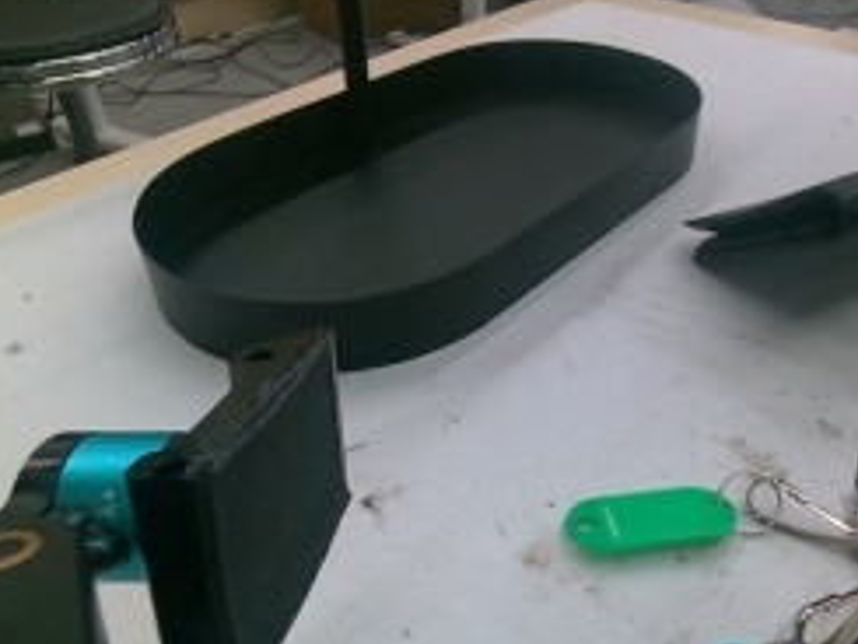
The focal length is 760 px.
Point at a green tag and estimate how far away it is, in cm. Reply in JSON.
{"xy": [681, 516], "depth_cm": 21.2}
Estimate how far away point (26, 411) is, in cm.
24.7
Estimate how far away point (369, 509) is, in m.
0.218
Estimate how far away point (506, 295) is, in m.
0.288
